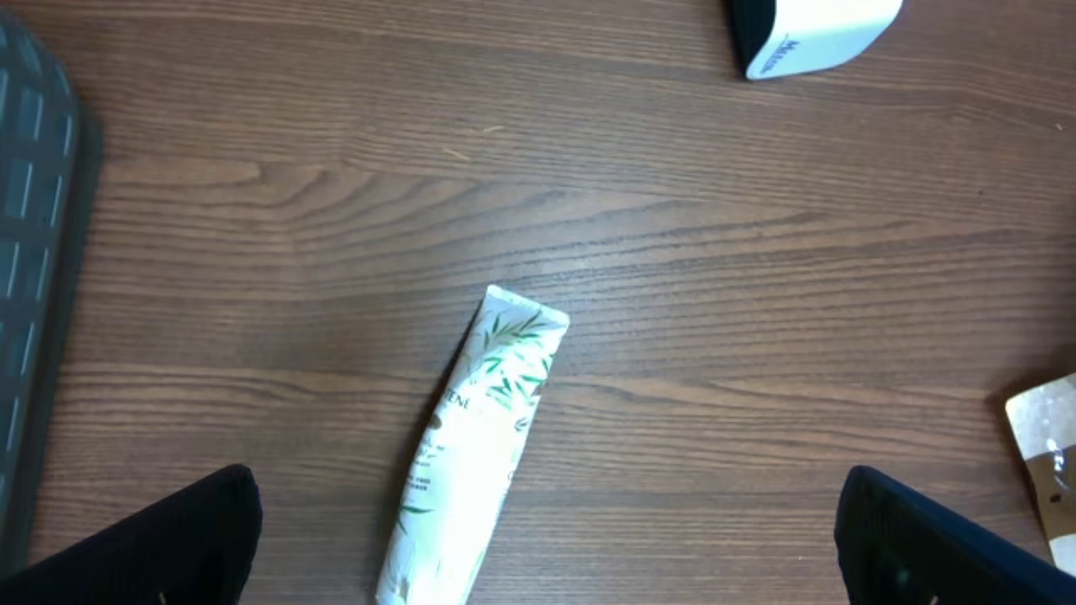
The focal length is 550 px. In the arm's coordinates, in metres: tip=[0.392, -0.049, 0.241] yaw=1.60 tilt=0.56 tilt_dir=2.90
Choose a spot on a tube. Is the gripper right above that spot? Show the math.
Tube: at (473, 444)
Spot straight below the gripper: (476, 396)
Offset right in the picture ≈ -0.001 m
Offset up in the picture ≈ -0.026 m
Picture right, in the arm's axes = (cos(yaw), sin(yaw)) = (cos(1.60), sin(1.60)) = (-0.029, 1.000)
Picture up, in the arm's axes = (-sin(yaw), cos(yaw)) = (-1.000, -0.029)
Move = offset right × picture right + offset up × picture up = -0.001 × (-0.029, 1.000) + (-0.026) × (-1.000, -0.029) = (0.026, 0.000) m
Target = tip + move = (0.392, -0.049) + (0.026, 0.000) = (0.418, -0.049) m
Length of the move = √(0.026² + 0.000²) = 0.026 m
Lined up (within 0.02 m)? 0.026 ≥ 0.02, so no
